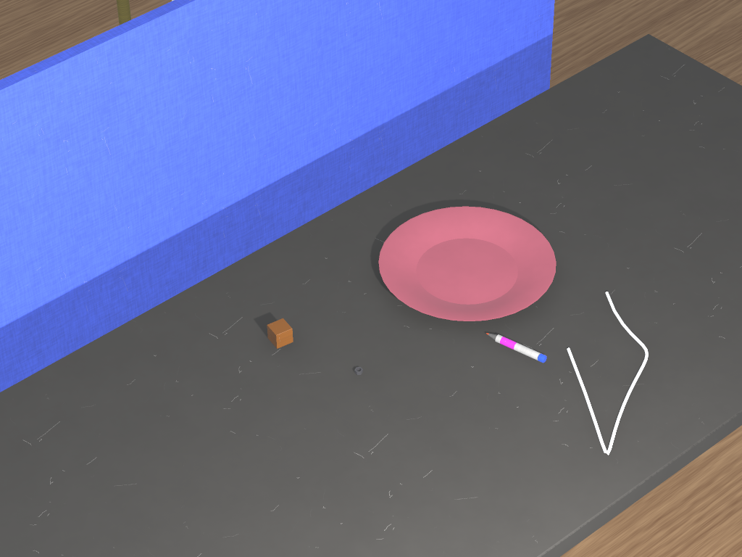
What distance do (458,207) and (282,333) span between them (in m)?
0.355

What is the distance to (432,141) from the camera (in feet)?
10.542

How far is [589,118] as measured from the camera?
2.916 m

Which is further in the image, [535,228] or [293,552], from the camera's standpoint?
[535,228]

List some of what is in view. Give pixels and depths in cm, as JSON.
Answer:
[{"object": "pen", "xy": [518, 347], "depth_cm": 252.1}, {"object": "plate", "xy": [467, 263], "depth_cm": 265.8}]

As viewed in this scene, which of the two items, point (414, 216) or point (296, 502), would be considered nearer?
point (296, 502)

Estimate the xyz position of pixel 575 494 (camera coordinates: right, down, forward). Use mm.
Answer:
(248, 262, 2335)

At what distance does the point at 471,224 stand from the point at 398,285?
16.8 cm

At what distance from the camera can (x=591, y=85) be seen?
9.781 feet

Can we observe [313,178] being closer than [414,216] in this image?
No

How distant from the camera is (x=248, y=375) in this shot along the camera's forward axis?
2.501 meters

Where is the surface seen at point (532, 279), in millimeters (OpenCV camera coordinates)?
(219, 1, 2619)

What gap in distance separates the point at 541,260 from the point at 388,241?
0.700ft

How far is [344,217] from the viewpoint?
2.743 meters

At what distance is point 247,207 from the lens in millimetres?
2978

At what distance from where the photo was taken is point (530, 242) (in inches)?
105.29

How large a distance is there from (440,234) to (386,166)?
1.588ft

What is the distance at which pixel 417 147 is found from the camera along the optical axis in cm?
319.4
